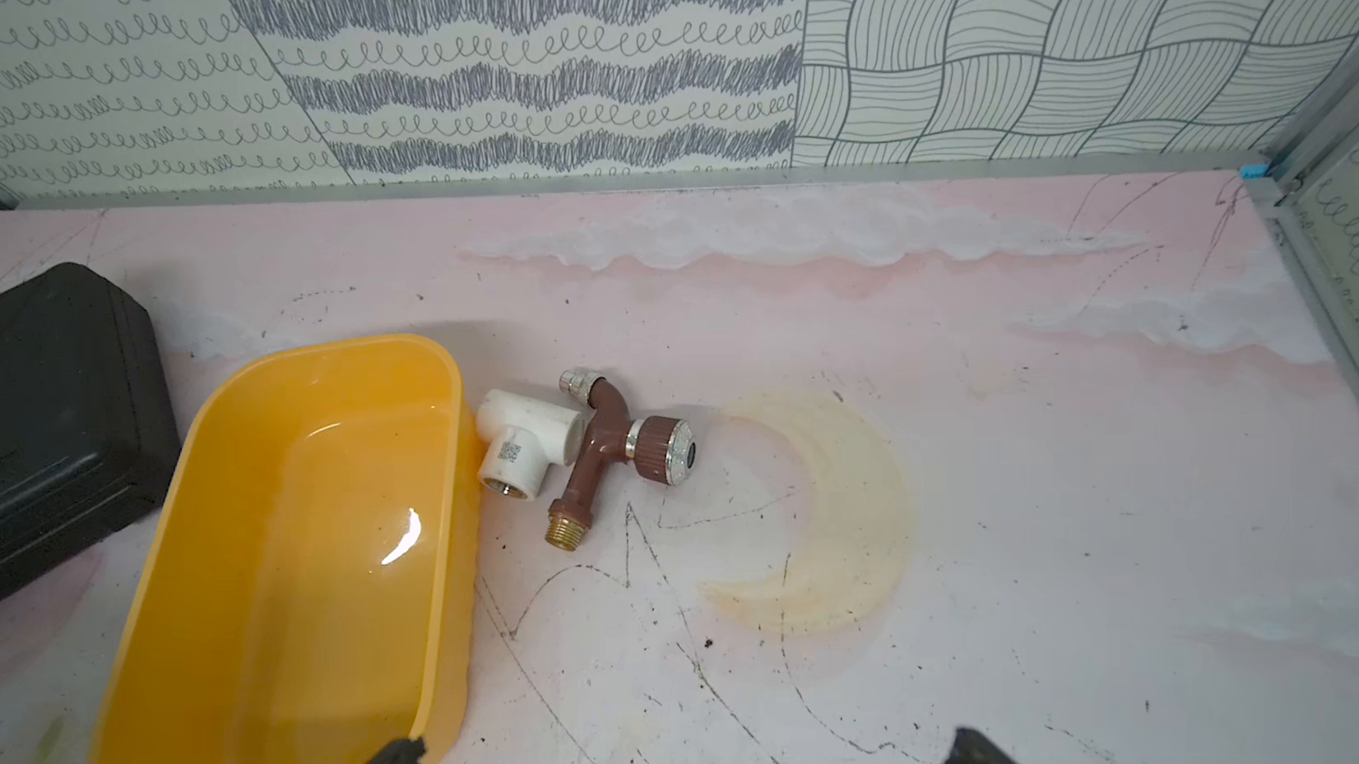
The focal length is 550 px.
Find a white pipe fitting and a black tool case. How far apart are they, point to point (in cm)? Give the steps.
White pipe fitting: at (533, 432), depth ≈ 34.1 cm
Black tool case: at (34, 419), depth ≈ 33.9 cm
Offset in the image plane ≈ 30.6 cm
Depth offset = 34.1 - 33.9 = 0.2 cm
Straight-line distance = √(offset in the image plane² + depth offset²) = √(30.6² + 0.2²) = 30.6 cm
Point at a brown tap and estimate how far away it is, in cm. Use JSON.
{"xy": [654, 440], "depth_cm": 32.7}
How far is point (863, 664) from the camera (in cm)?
30.1
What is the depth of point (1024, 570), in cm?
31.3
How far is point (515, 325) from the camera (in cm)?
42.1
